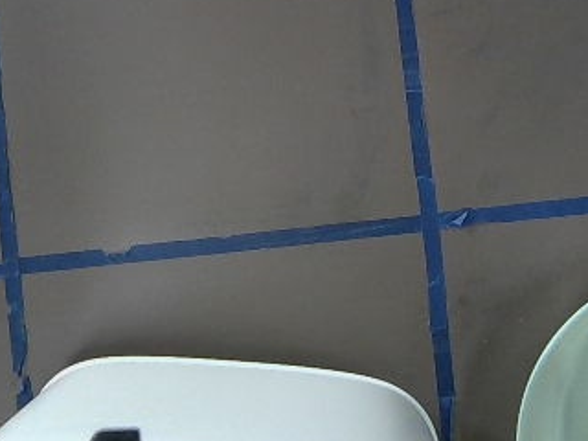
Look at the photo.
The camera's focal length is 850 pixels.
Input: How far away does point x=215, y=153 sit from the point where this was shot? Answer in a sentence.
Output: The camera sees point x=215, y=153 at a depth of 50.0 cm.
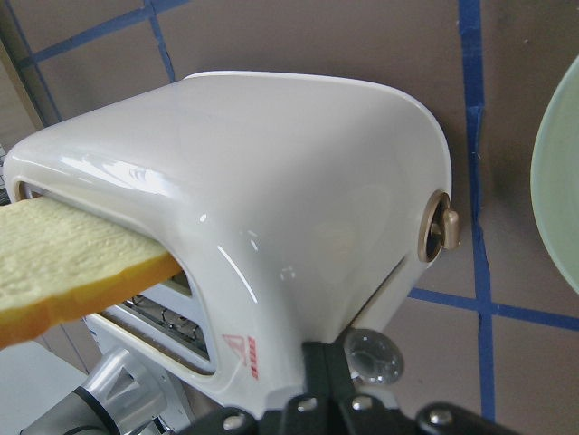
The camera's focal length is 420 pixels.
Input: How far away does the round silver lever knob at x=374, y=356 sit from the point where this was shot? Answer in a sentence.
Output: The camera sees the round silver lever knob at x=374, y=356 at a depth of 16.2 cm.
